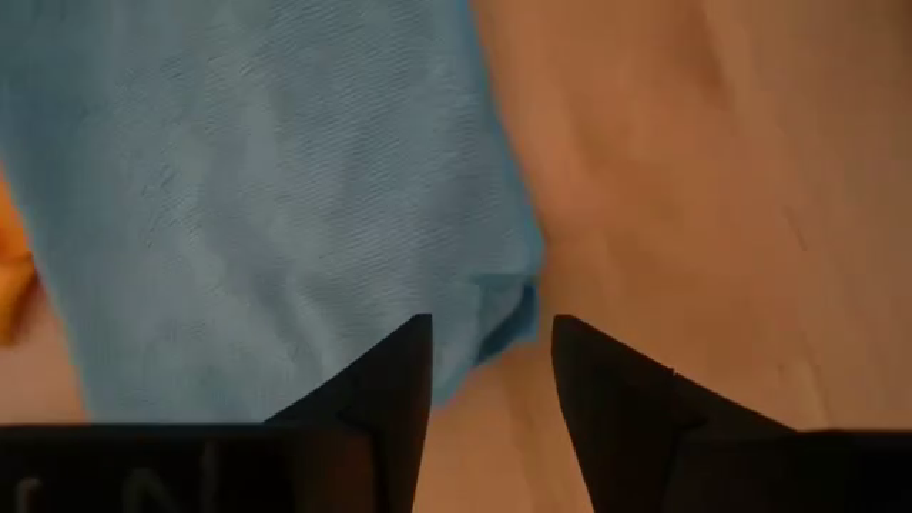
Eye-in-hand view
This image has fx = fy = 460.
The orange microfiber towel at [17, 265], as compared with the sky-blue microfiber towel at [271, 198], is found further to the left in the image.
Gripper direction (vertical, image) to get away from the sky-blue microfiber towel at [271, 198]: down.
